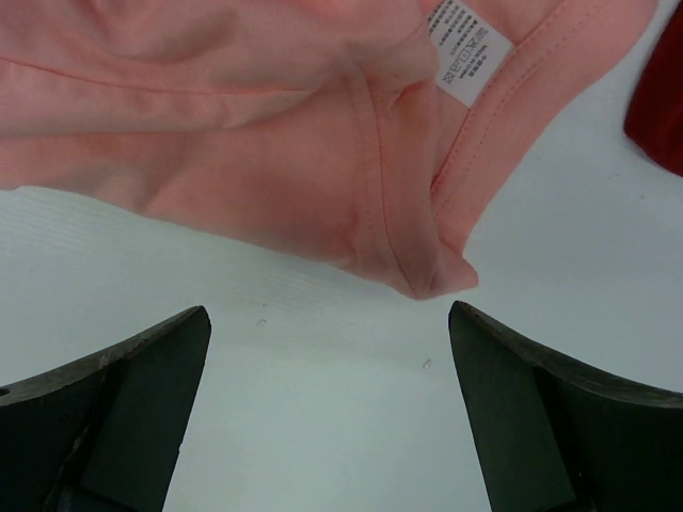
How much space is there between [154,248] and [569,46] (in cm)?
16.9

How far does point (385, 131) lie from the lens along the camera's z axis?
0.487ft

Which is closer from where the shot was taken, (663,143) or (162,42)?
(162,42)

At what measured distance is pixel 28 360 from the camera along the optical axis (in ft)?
0.67

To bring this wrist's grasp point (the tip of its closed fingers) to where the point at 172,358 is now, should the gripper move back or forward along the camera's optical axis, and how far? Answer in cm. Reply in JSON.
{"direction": "back", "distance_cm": 3.3}

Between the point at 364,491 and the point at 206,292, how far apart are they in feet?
0.62

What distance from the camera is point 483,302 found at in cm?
20.3

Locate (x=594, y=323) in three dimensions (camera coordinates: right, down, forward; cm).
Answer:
(12.9, 3.3, 21.4)

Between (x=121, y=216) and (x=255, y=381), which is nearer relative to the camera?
(x=121, y=216)

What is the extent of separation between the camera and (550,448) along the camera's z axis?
78 mm

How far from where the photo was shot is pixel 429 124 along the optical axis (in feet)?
0.47

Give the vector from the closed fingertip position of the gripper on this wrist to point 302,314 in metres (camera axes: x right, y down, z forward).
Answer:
(-0.014, 0.007, 0.051)

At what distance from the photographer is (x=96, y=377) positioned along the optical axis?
8.5 cm

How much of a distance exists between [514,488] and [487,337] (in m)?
0.04

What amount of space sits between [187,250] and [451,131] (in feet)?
0.38

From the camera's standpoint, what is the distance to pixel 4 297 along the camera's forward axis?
184 mm

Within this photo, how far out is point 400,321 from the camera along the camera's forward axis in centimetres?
20.6

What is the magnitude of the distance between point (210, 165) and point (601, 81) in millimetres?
143

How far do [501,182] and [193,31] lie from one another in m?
0.12

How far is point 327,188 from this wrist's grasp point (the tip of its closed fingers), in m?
0.05

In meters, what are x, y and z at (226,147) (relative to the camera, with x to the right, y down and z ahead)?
(-0.040, -0.038, 0.145)

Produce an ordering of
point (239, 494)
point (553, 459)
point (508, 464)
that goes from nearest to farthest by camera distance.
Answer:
point (553, 459)
point (508, 464)
point (239, 494)

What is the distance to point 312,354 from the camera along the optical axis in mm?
215

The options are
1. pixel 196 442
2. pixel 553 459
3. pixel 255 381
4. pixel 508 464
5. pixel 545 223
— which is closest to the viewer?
pixel 553 459

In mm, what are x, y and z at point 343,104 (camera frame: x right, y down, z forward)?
(0, -52, 142)

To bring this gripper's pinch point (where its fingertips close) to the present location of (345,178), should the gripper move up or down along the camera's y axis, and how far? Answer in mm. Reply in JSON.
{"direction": "up", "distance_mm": 49}

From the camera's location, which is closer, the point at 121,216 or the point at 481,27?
the point at 481,27
